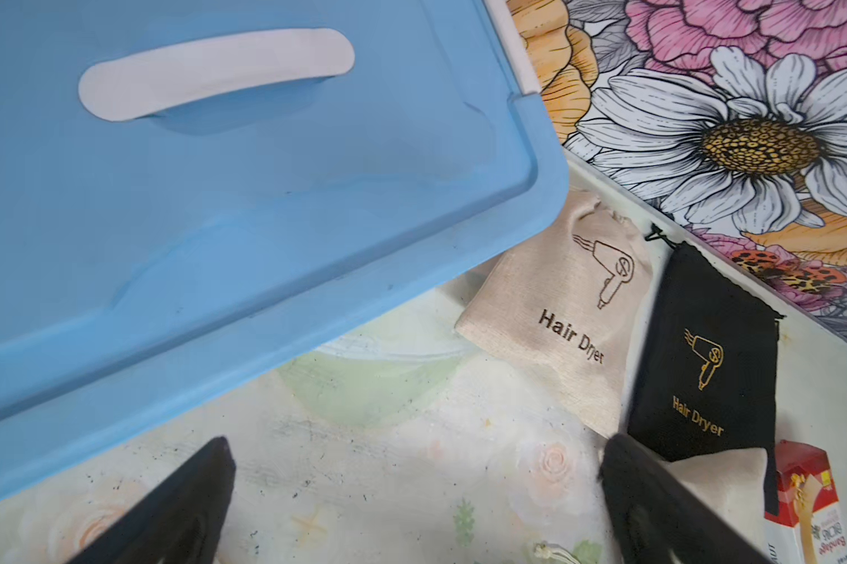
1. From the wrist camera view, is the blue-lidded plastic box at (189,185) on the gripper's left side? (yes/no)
yes
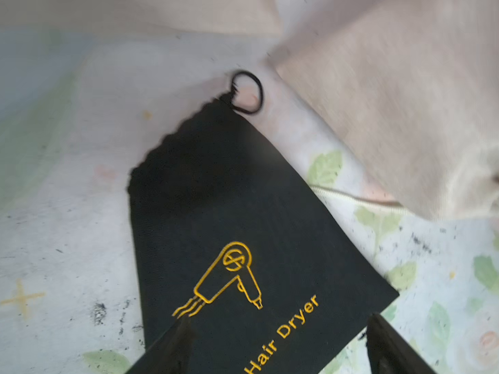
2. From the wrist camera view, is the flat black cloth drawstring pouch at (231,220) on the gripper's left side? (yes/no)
yes
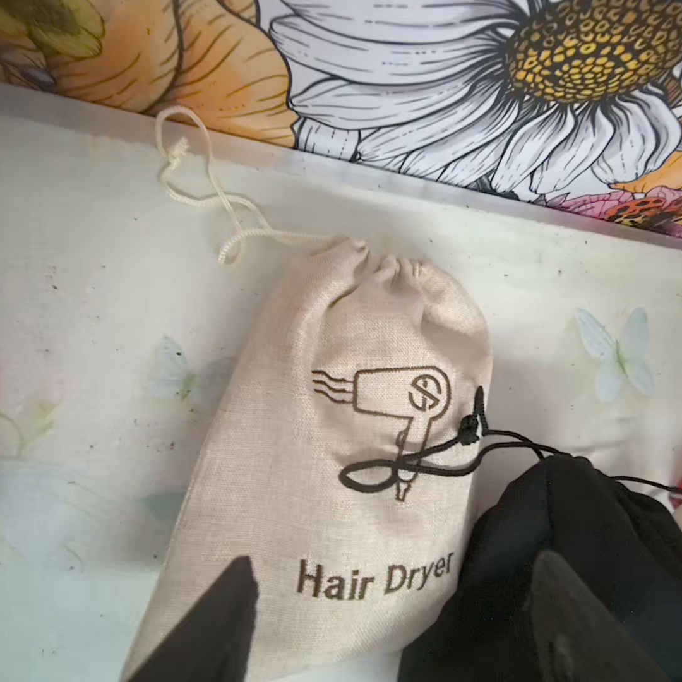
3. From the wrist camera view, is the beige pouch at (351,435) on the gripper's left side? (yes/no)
yes
